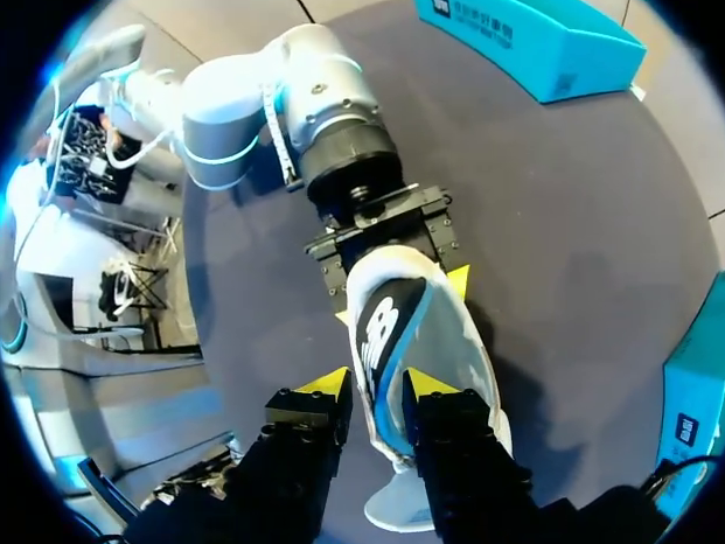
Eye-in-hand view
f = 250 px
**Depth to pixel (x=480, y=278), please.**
about 0.223 m

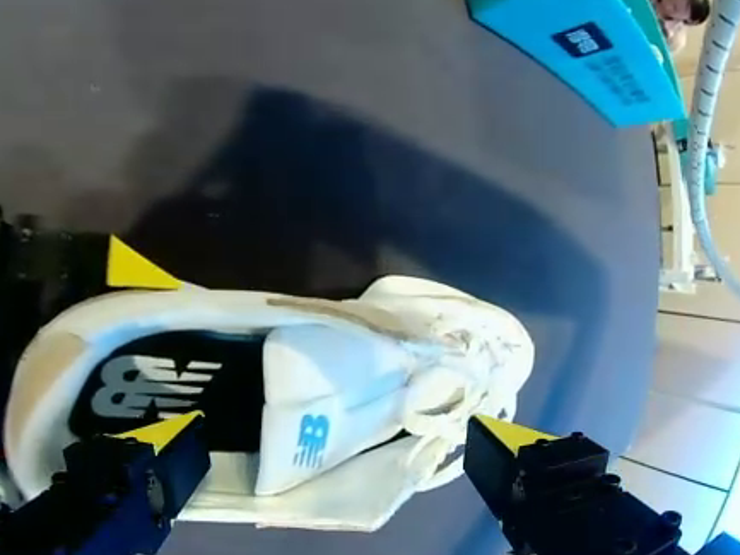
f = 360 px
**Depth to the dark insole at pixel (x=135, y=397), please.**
about 0.124 m

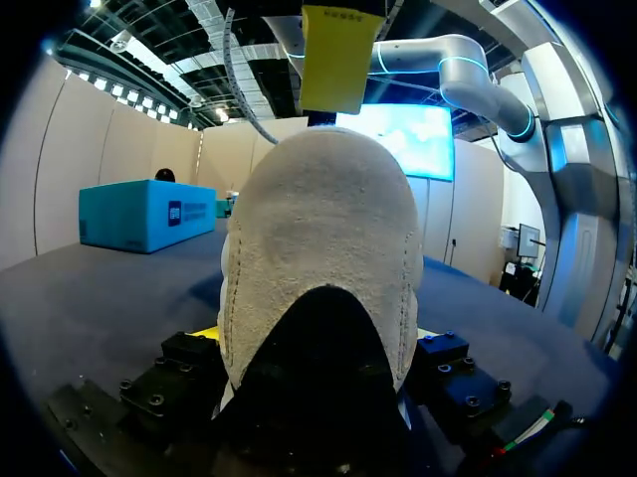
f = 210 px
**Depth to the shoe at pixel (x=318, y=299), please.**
about 0.060 m

